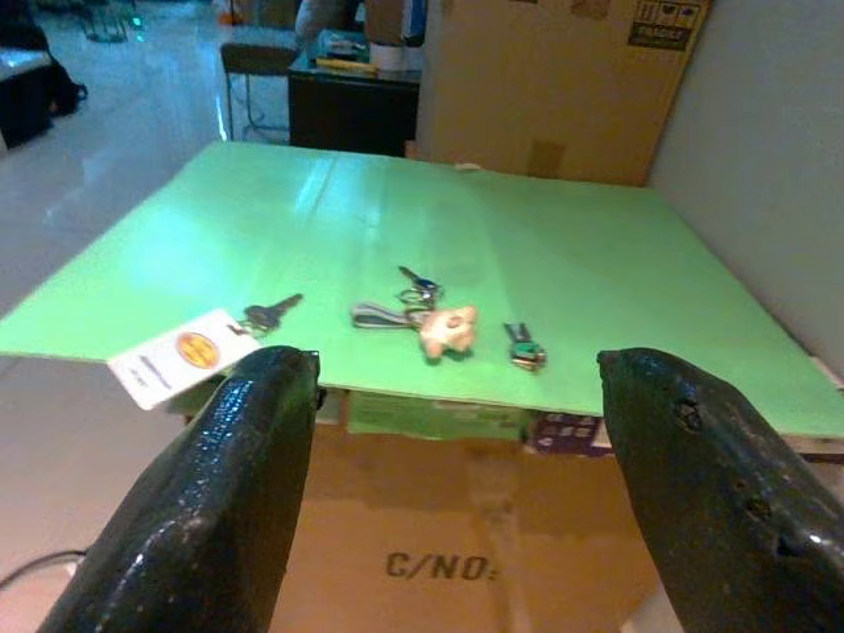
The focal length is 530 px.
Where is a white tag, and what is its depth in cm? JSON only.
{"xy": [174, 361], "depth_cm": 34.5}
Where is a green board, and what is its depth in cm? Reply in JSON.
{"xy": [218, 247], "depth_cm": 48.3}
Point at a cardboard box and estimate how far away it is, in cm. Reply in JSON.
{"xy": [472, 534], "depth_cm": 54.2}
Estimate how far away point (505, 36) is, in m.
0.650
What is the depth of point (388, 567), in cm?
57.9
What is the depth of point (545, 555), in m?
0.571
